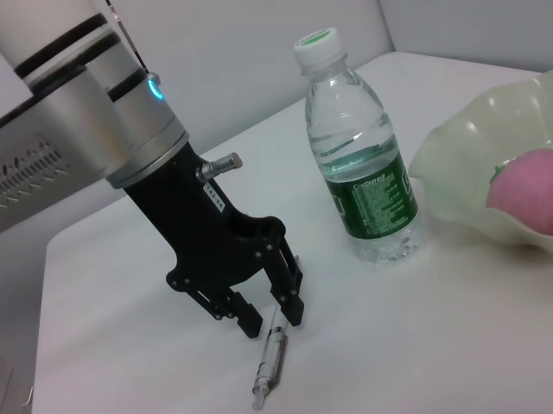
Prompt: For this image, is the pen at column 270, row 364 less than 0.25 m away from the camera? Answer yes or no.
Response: no

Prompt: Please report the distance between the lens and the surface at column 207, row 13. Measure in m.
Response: 0.747

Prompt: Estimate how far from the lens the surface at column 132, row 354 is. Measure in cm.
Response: 44.3

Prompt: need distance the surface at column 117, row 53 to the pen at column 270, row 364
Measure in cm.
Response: 21.9

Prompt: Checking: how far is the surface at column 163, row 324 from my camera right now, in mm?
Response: 462

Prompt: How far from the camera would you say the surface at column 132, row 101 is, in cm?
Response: 27.6

